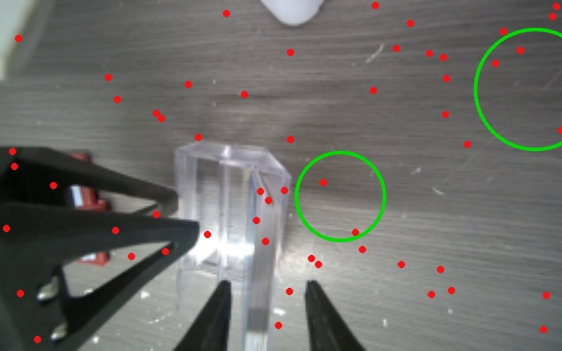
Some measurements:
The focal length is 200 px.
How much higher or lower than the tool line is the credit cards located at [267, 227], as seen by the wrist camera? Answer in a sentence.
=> From the hand camera's perspective, the credit cards located at [267, 227] is offset from the gripper centerline by 0.033 metres up.
